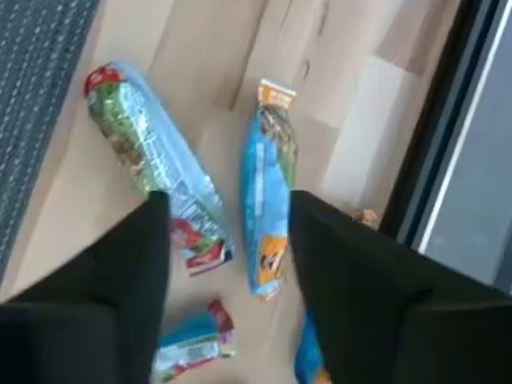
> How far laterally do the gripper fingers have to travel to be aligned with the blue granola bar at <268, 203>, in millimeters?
Right by 30 millimeters.
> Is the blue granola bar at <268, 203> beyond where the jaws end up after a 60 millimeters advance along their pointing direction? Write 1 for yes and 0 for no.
1
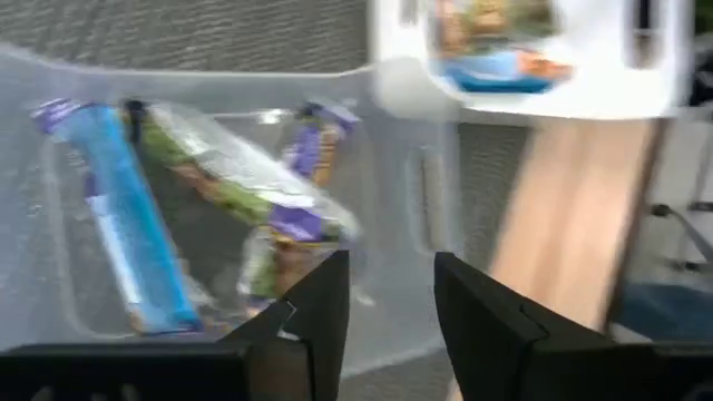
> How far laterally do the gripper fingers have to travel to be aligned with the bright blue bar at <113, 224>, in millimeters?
Left by 121 millimeters.
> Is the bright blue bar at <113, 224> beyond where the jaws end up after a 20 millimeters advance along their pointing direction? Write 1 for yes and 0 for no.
1
